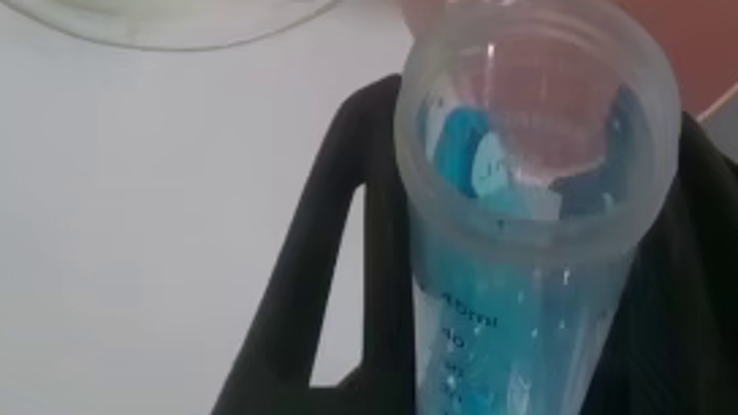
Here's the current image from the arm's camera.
Query: Out of pixel x=196, y=71 and pixel x=28, y=408, which one is the farther away? Answer in a sentence.
Result: Between pixel x=196, y=71 and pixel x=28, y=408, the one lying at greater depth is pixel x=28, y=408.
Query: If I'm looking through this camera, how far away is pixel x=253, y=36 (cm)? Roughly is fine. Answer in a sentence.
Result: Looking through the camera, pixel x=253, y=36 is about 25 cm away.
Query: what depth is pixel x=39, y=275 at
In cm, please. Roughly is fine. Answer in a sentence.
Result: Pixel x=39, y=275 is at a depth of 27 cm.
Query: Guess how far pixel x=55, y=229 is from the lens. In cm, please. Roughly is fine. Answer in a sentence.
Result: Looking through the camera, pixel x=55, y=229 is about 26 cm away.
